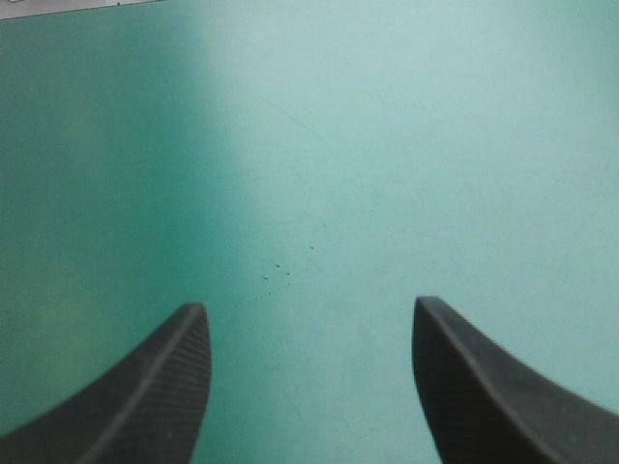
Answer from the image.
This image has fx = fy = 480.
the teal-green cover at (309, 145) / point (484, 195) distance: 0.150 m.
